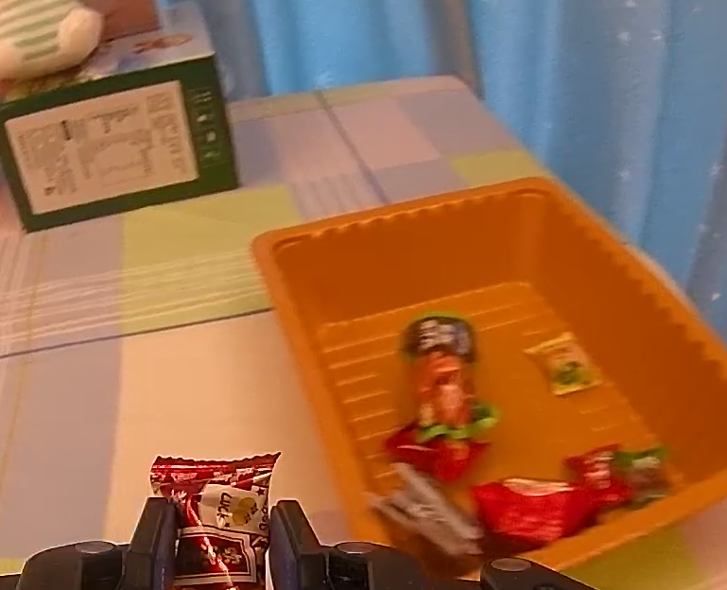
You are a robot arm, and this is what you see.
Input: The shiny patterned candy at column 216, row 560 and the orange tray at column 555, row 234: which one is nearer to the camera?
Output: the shiny patterned candy
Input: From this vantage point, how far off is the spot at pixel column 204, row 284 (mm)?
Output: about 507 mm
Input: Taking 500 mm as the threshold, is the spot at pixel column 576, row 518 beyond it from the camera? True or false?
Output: false
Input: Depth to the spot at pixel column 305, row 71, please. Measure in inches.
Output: about 36 in
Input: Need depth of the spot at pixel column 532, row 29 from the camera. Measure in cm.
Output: about 86 cm
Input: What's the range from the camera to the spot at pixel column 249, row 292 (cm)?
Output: about 50 cm
